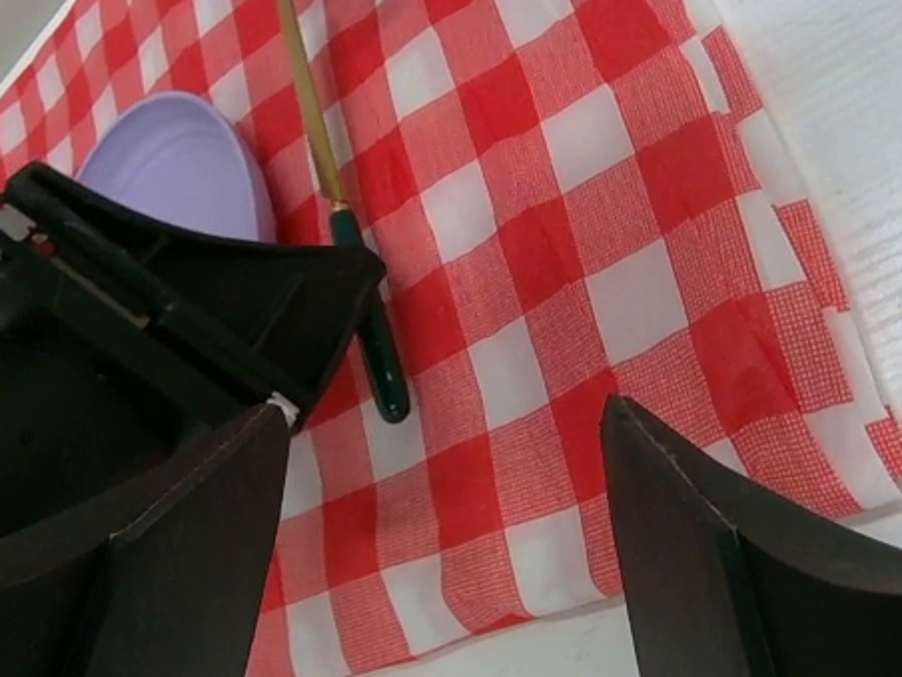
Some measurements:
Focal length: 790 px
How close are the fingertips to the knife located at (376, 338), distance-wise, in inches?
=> 5.5 inches
